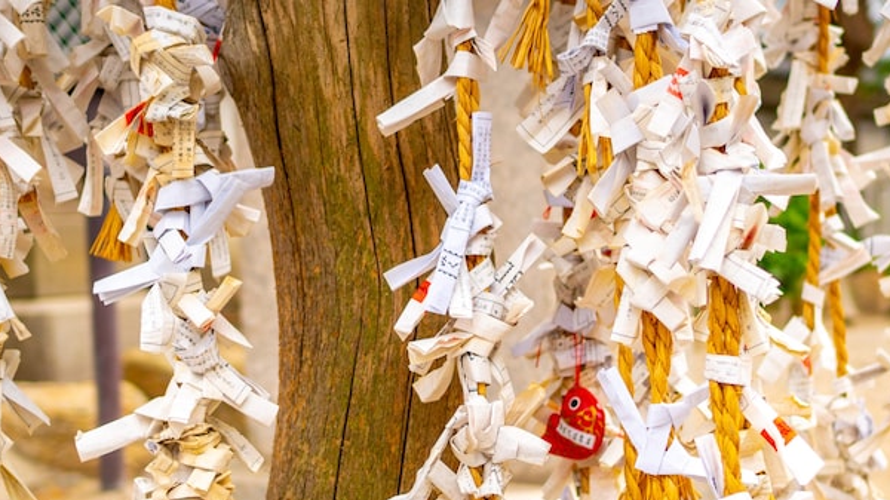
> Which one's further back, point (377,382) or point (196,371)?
point (377,382)
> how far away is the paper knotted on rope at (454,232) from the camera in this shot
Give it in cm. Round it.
Estimated at 190 cm.
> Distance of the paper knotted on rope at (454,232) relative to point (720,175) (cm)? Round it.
That's roughly 25 cm.
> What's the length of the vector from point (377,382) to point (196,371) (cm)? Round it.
Roughly 34 cm.
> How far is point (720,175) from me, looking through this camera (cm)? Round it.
Around 188 cm.
